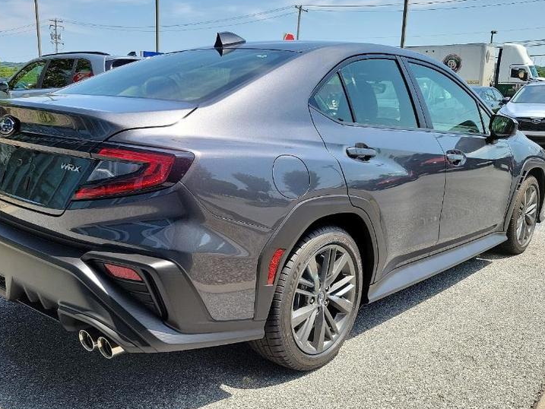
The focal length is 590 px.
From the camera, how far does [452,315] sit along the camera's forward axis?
3827 mm

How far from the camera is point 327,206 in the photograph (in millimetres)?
2776

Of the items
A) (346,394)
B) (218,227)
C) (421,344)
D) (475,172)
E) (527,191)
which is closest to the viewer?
(218,227)

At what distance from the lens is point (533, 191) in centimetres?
529

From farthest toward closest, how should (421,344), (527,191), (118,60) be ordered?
(118,60)
(527,191)
(421,344)

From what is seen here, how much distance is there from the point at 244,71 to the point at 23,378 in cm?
182

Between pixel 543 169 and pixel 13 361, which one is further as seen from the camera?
pixel 543 169

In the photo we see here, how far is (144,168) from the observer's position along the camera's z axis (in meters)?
2.27

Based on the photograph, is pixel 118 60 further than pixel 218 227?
Yes

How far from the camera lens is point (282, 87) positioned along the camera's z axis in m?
2.83

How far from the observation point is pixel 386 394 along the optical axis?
2.80m

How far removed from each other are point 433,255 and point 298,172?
154 cm

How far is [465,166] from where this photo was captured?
3886mm

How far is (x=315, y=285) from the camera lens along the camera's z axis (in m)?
2.88

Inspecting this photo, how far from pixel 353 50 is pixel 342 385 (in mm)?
1788

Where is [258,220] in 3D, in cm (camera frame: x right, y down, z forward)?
(-6, 7, 248)

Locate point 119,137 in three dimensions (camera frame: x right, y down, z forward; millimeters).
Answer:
(-601, -265, 2306)

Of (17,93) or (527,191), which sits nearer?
(17,93)

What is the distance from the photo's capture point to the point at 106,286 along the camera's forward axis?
2.27 meters

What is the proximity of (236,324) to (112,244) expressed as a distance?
64 cm

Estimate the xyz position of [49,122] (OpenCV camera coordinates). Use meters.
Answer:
(-0.97, -0.35, 2.52)

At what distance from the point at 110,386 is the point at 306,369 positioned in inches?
37.6

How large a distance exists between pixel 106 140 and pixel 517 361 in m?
2.41
